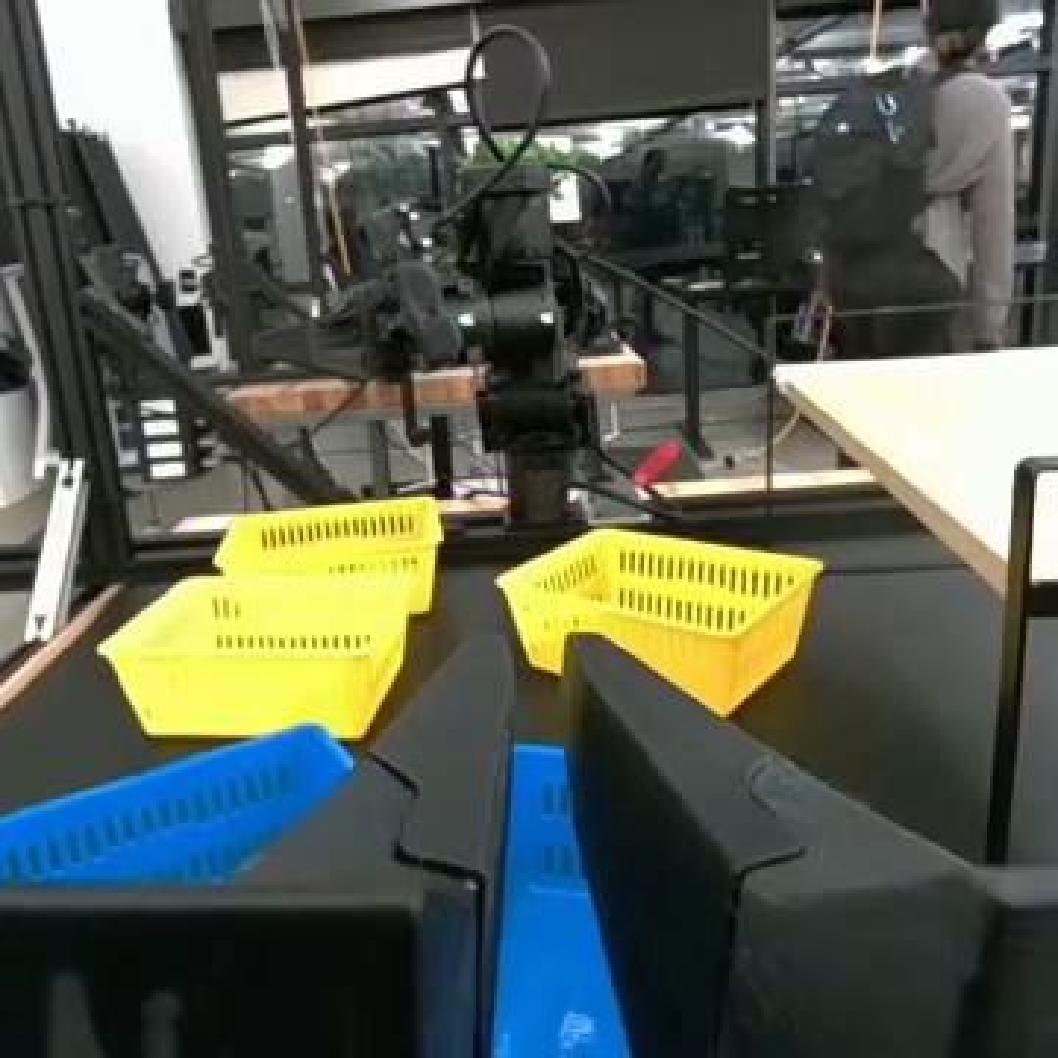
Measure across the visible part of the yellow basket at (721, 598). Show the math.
Real span ≈ 16.2 cm
Opposite edges: (507, 597), (798, 640)
Span in pixels = √((798 - 507)² + (640 - 597)²) = 294 px
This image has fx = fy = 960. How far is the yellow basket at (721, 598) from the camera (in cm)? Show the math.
Depth = focal length × real span / span in pixels = 960 × 16.2 / 294 = 52.9 cm
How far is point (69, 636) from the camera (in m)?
0.692
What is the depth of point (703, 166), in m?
4.263
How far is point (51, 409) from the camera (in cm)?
77.3
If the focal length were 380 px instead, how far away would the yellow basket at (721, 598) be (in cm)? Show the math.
Depth = focal length × real span / span in pixels = 380 × 16.2 / 294 = 20.9 cm
